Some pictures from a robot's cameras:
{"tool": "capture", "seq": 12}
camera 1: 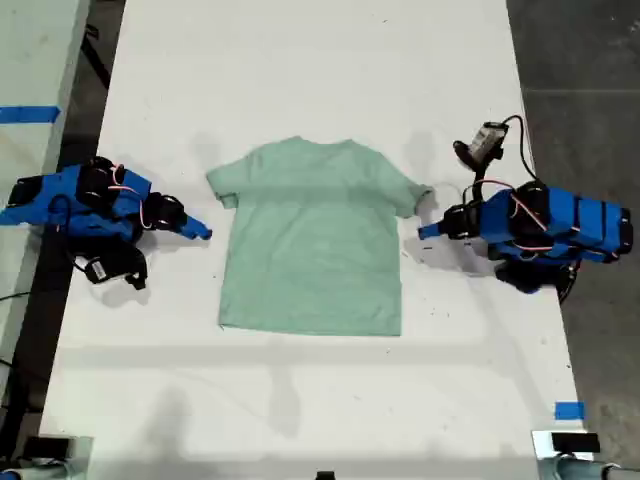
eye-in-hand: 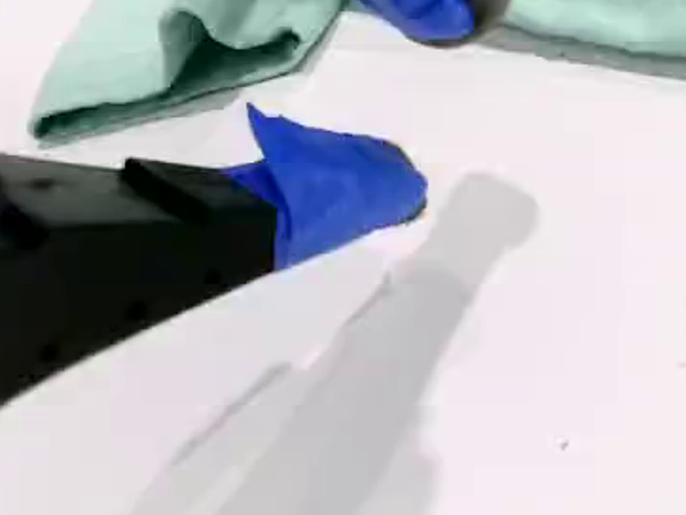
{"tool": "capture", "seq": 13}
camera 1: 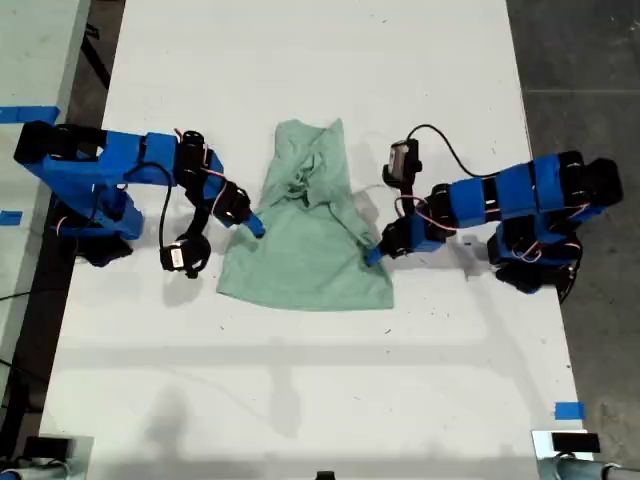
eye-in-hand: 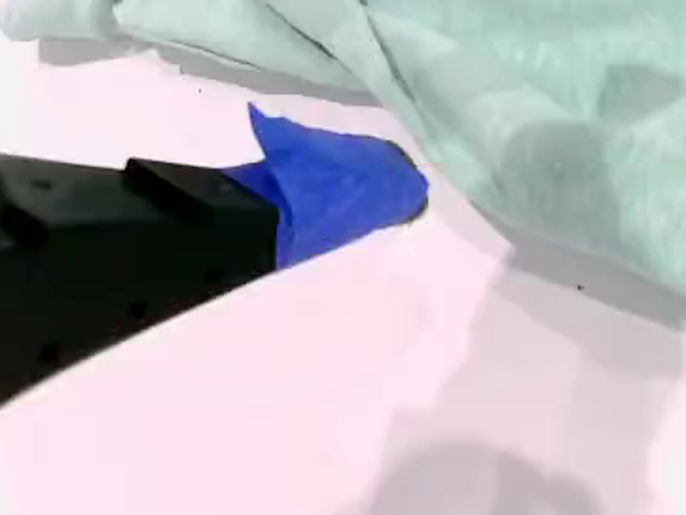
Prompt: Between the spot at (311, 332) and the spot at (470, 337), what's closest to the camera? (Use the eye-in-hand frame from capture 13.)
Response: the spot at (470, 337)

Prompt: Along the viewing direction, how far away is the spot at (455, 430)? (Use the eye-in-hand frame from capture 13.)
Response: 0.154m

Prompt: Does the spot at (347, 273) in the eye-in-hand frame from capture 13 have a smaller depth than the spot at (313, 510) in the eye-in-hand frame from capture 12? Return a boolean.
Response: false

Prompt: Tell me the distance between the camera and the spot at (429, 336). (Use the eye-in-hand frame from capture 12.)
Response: 0.128m

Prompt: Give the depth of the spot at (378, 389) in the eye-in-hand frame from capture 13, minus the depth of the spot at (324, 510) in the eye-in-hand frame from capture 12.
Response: 0.049m

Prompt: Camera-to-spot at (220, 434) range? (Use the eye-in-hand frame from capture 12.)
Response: 0.139m

